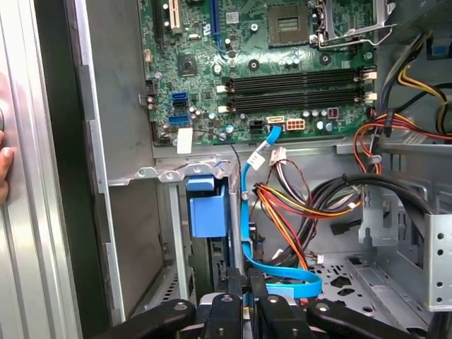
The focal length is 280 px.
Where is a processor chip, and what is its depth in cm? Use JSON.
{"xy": [287, 20], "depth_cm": 29.1}
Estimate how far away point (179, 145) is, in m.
0.26
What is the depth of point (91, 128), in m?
0.17
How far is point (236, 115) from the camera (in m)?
0.31
